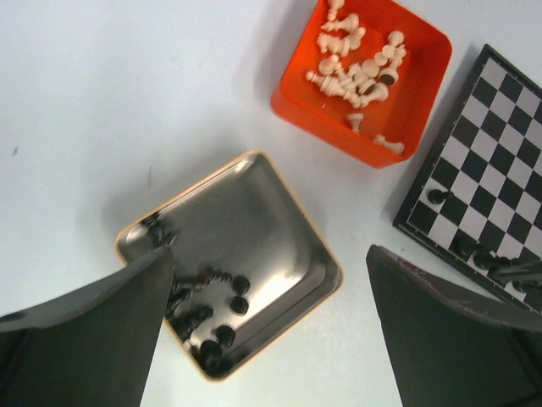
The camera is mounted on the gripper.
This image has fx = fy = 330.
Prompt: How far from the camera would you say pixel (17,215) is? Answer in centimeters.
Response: 34.6 centimeters, roughly.

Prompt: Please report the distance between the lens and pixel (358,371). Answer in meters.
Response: 0.418 meters or so.

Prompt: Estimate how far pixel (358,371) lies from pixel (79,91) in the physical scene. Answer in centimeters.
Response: Close to 47.4 centimeters.

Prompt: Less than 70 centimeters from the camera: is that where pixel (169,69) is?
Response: Yes

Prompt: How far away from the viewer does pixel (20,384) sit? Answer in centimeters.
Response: That's 6.2 centimeters.

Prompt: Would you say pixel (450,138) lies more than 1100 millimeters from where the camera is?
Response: No

